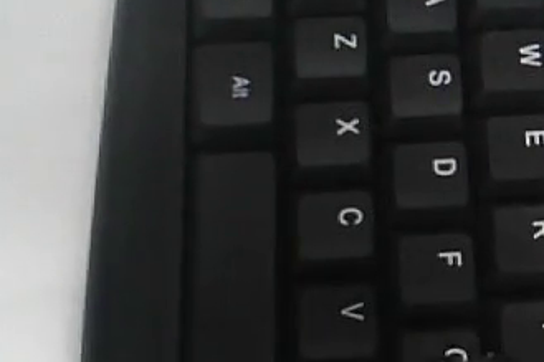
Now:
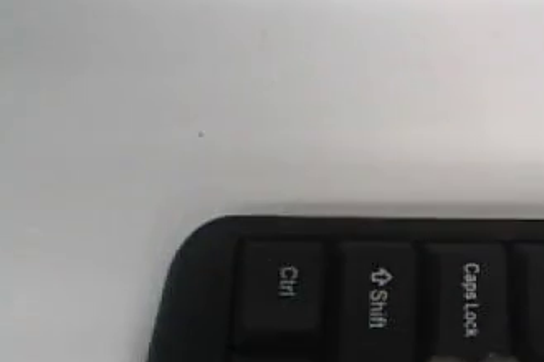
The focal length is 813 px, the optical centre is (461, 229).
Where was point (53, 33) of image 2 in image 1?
out of view
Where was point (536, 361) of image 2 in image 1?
out of view
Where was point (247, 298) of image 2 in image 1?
out of view
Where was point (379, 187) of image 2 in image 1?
out of view
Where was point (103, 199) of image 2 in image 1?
out of view
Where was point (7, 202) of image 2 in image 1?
out of view
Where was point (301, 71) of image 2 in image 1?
out of view
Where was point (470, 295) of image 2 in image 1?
out of view
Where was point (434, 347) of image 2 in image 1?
out of view
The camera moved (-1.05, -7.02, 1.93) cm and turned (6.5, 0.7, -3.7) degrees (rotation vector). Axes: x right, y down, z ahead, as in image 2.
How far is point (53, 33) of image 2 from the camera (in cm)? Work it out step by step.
In image 1: out of view, so can't triangulate
Estimated depth ≈ 20.4 cm
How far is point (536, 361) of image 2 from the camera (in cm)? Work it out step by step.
In image 1: out of view, so can't triangulate
Estimated depth ≈ 16.4 cm
